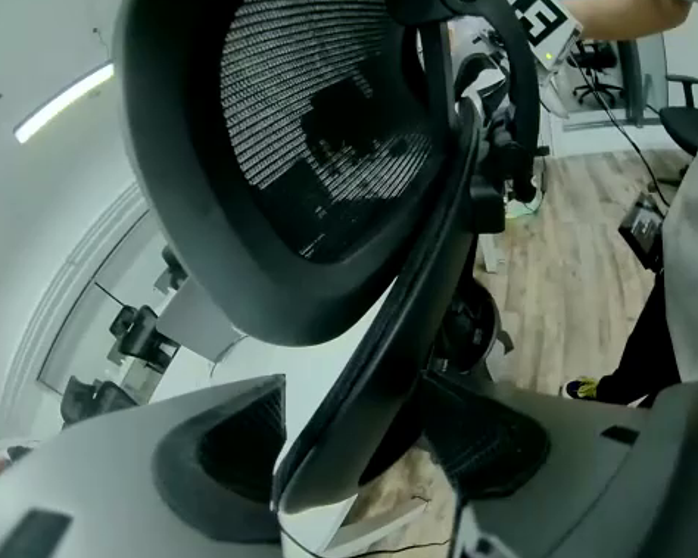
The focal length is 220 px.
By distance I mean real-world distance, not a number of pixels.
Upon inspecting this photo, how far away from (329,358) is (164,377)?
1102 millimetres

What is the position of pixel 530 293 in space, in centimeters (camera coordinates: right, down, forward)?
(91.7, 8.6, 93.7)

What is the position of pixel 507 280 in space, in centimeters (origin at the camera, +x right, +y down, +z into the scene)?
(86.1, 1.7, 105.9)

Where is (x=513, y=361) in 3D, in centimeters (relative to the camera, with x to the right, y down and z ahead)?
(72.5, 37.7, 82.9)

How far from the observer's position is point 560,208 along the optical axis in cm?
105.3

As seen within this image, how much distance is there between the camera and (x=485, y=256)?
111.4cm

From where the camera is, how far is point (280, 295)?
0.315 ft

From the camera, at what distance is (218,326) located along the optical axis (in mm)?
660

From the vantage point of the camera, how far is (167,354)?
6.202 feet

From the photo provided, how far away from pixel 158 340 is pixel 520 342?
2.88 m

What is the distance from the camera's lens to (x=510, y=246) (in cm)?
115.9

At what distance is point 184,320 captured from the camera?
1.933 feet

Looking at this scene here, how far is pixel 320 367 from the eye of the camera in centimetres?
47.0

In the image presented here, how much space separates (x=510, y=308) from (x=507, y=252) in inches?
15.12

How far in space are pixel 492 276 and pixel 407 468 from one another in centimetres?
107.2

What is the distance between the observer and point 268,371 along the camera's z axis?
1.763 ft
